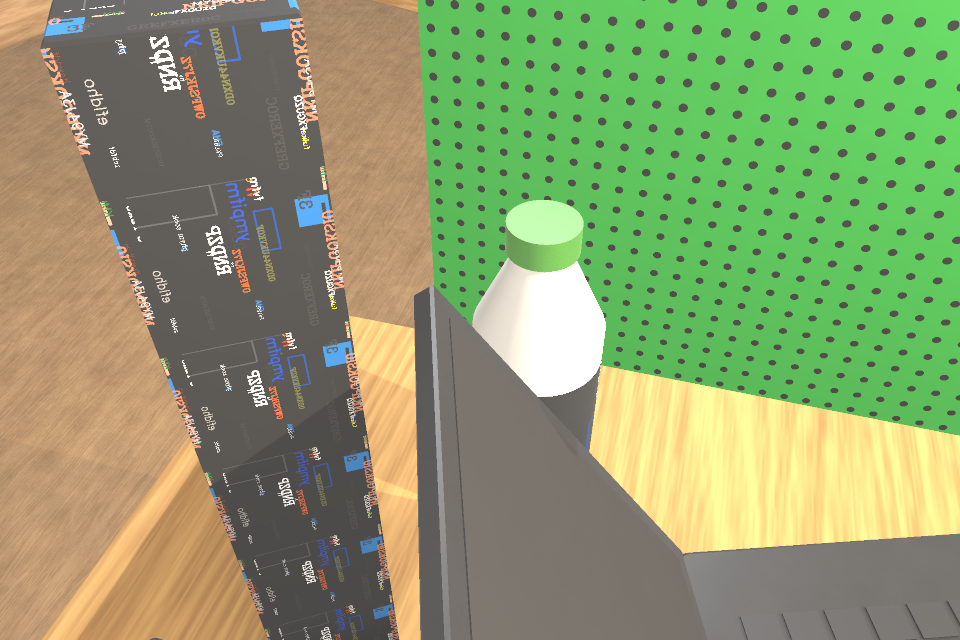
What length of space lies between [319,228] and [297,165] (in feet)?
0.064

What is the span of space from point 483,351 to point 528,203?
0.247 ft

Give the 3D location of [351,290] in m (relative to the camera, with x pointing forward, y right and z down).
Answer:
(1.837, -0.295, -0.068)

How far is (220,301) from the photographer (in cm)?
21.4

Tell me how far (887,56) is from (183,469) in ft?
1.926

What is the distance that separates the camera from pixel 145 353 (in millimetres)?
1688

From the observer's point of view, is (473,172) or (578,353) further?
(473,172)

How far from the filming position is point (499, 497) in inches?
8.93

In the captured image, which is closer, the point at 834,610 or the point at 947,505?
the point at 834,610

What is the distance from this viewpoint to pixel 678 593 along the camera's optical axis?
1.117ft

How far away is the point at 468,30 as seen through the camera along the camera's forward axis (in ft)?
2.314

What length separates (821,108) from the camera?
2.173 ft

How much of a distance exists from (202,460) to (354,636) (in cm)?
13.8

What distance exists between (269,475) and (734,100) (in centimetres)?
55.6

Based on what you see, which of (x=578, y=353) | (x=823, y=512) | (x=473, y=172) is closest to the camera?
(x=578, y=353)

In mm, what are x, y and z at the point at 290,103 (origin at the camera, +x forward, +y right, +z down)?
(184, -44, -50)

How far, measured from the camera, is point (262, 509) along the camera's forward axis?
0.274 meters

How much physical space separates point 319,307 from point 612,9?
52.4 cm

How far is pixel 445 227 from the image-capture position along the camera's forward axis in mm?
857

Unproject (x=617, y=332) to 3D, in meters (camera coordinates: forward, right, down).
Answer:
(0.884, 0.152, 0.014)

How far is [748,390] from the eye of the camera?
88.5 centimetres

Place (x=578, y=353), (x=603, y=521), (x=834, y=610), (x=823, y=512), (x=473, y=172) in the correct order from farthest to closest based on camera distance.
(x=473, y=172) > (x=823, y=512) > (x=834, y=610) > (x=578, y=353) > (x=603, y=521)
